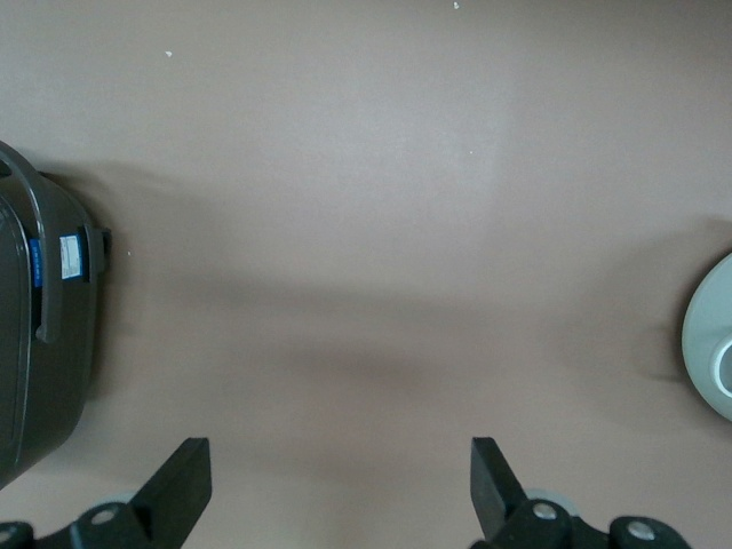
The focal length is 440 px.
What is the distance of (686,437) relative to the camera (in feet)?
1.874

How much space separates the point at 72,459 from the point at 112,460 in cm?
5.5

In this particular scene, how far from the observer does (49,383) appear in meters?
0.460

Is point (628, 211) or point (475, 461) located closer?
point (475, 461)

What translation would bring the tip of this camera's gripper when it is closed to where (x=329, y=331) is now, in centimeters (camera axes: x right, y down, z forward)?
(-4.0, 0.3, 39.8)

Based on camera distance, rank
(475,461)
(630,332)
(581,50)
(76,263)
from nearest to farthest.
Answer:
(475,461), (76,263), (581,50), (630,332)

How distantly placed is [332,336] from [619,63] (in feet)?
1.537

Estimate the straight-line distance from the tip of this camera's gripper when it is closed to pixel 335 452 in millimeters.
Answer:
455

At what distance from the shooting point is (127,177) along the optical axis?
0.539m

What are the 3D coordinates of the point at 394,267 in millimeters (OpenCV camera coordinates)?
(30, -15, 548)

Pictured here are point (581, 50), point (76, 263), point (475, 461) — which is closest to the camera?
point (475, 461)

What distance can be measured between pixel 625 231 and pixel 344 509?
509 mm

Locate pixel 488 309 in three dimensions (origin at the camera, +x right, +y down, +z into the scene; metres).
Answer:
(0.149, 0.037, 0.553)

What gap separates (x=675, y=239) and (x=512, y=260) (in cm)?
19.8

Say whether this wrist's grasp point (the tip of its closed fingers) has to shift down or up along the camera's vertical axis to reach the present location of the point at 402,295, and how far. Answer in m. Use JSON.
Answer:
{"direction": "up", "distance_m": 0.042}

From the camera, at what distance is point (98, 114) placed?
0.529 m

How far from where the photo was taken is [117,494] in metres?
0.601

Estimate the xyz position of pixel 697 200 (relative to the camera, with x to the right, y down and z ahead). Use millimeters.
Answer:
(393, -95, 527)

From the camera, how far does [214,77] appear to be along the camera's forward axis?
520 millimetres

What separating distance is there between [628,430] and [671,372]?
93 millimetres

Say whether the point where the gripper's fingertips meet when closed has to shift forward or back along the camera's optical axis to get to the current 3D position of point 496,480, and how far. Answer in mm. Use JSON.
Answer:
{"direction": "back", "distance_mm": 44}

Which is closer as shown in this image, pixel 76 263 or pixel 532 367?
pixel 76 263

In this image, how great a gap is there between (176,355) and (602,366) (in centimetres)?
54.6

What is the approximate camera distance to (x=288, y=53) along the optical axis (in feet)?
1.686

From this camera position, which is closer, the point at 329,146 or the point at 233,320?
the point at 329,146

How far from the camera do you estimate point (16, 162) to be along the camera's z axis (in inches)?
16.11

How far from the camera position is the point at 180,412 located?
0.583 m
